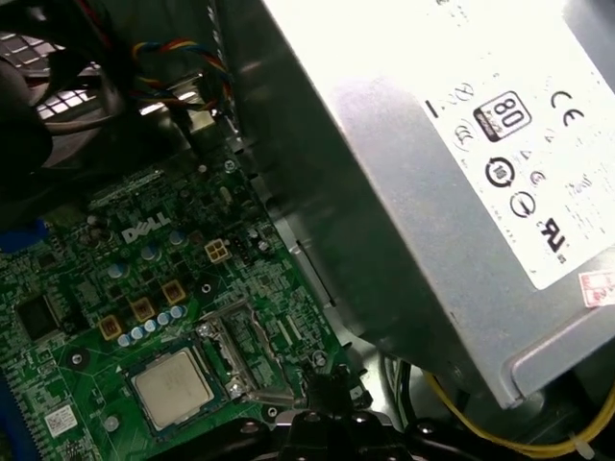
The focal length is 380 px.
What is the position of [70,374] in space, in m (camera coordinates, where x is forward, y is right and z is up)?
(0.196, -0.123, -0.072)

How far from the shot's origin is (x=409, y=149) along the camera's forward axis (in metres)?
0.080

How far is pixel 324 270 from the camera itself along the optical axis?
20.0cm

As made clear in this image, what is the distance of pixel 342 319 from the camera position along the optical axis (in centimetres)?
22.0

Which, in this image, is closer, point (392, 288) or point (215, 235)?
point (392, 288)

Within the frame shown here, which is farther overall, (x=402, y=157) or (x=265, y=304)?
(x=265, y=304)

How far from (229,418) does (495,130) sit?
0.188m

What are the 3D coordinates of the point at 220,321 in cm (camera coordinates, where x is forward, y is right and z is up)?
(20.6, -4.6, -4.6)

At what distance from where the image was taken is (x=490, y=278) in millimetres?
77

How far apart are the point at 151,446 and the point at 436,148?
0.662ft

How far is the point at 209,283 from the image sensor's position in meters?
0.210

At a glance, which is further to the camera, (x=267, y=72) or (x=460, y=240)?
(x=267, y=72)

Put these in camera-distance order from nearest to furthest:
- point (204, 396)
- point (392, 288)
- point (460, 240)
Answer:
point (460, 240) < point (392, 288) < point (204, 396)

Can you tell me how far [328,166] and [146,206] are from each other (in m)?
0.148

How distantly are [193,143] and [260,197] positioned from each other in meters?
0.050

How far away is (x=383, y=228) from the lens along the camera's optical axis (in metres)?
0.085

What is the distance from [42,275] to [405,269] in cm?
20.2

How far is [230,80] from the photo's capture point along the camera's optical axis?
0.521 feet

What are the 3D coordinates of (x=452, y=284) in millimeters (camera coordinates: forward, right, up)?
(77, 29, -10)

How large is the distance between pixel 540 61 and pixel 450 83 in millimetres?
23

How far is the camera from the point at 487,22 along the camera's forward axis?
87 mm

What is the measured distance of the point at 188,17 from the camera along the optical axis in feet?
0.474

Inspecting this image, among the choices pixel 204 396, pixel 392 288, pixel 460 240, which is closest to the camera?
pixel 460 240
